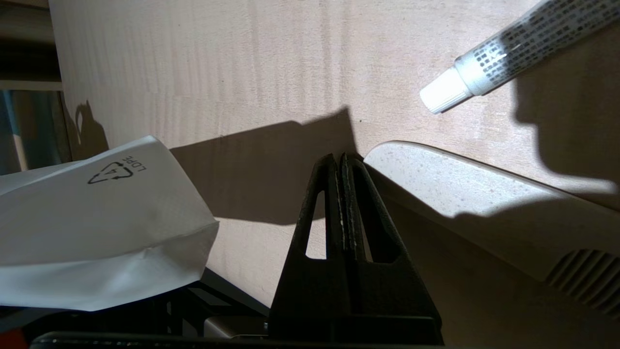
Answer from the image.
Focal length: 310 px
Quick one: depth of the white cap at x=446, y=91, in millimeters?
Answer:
It's 87 millimeters away.
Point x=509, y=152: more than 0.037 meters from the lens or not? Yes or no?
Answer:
yes
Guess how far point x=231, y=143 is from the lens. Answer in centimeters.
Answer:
16.8 centimeters or so.
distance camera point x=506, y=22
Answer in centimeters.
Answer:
Estimated at 8.2 centimeters.
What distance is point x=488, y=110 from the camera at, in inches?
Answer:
3.6 inches or so.
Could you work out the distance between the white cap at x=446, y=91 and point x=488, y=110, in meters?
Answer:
It's about 0.015 meters.
